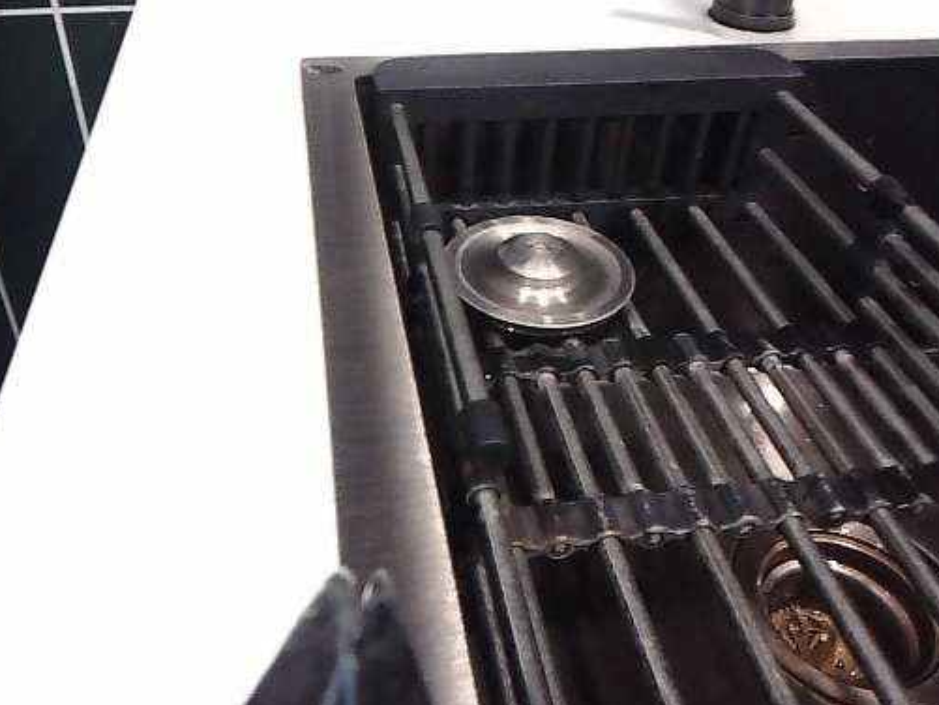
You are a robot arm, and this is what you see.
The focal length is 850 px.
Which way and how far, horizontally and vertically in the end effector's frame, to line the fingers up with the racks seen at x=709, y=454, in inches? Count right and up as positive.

(4, -5)

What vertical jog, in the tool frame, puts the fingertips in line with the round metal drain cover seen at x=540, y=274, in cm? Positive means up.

-10

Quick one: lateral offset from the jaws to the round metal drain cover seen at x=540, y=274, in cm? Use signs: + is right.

5

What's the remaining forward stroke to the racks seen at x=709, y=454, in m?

0.17

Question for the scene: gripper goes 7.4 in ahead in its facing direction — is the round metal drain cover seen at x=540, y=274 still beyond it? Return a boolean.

True

